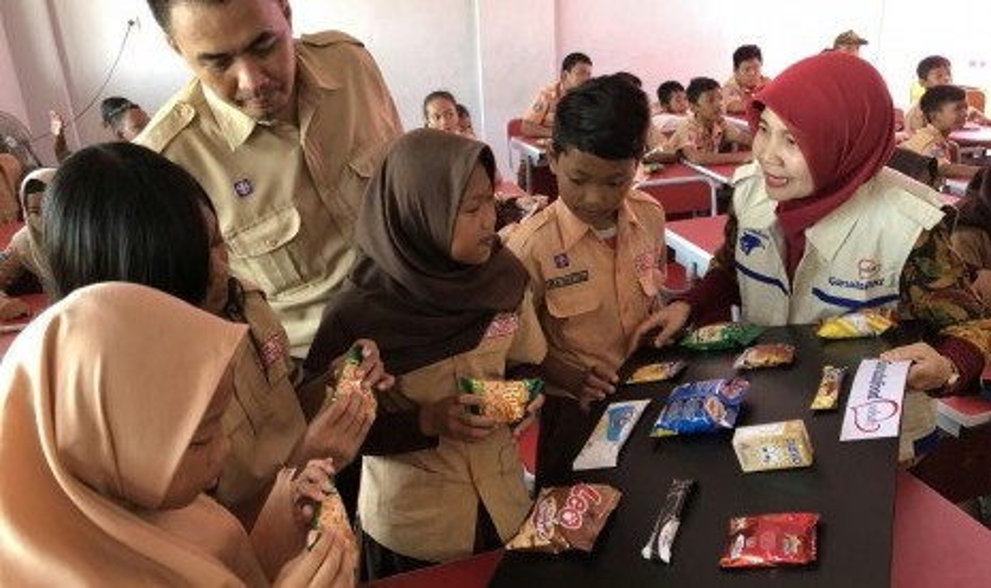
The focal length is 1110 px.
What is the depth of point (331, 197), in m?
1.941
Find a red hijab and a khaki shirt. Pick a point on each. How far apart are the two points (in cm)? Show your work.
Red hijab: at (830, 133), depth ≈ 186.2 cm
Khaki shirt: at (286, 173), depth ≈ 189.8 cm
Gap in the image plane ≈ 91.7 cm
Depth gap = 189.8 - 186.2 = 3.6 cm
Distance = √(gap in the image plane² + depth gap²) = √(91.7² + 3.6²) = 91.8 cm
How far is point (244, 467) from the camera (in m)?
1.605
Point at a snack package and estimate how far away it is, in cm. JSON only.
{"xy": [565, 518], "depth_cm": 141.0}
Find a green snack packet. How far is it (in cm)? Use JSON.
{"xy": [501, 397], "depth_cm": 162.3}
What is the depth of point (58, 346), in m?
1.172
